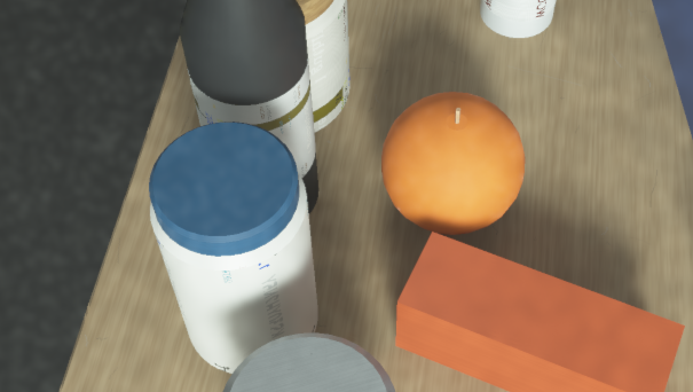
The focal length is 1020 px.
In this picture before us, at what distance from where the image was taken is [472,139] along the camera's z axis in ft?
1.75

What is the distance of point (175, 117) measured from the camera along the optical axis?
2.098ft

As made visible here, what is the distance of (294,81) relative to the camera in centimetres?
49.9

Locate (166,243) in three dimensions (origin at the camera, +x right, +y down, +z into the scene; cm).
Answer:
(-7.9, 2.1, 45.0)

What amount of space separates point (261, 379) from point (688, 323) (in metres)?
0.26

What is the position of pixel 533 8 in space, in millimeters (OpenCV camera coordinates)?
(119, -119, 650)

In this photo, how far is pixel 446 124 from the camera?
1.764 ft

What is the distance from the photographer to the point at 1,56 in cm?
172.3

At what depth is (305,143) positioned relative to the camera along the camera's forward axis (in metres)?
0.54

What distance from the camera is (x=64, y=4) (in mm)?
1790

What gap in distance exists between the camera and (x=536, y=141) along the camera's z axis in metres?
0.62

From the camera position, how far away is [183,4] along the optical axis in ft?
5.85

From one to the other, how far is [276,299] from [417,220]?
11.1cm

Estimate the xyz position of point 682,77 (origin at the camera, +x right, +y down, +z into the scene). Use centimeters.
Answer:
(21.0, -7.4, 63.4)

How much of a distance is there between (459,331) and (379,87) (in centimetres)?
20.4

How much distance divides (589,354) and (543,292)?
0.04 meters
